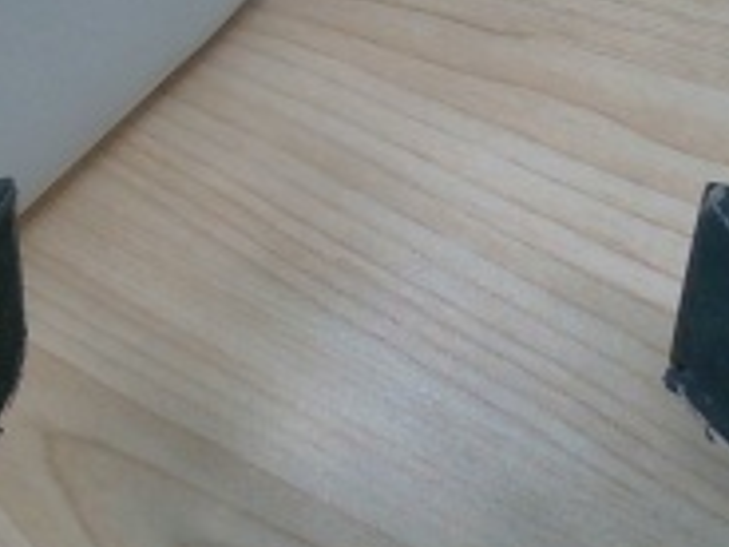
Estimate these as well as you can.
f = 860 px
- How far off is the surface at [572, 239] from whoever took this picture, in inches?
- Close to 6.2 inches.
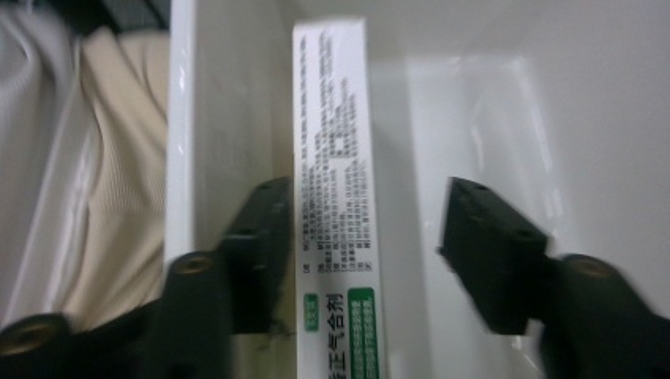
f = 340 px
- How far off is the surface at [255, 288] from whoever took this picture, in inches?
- Close to 2.8 inches.
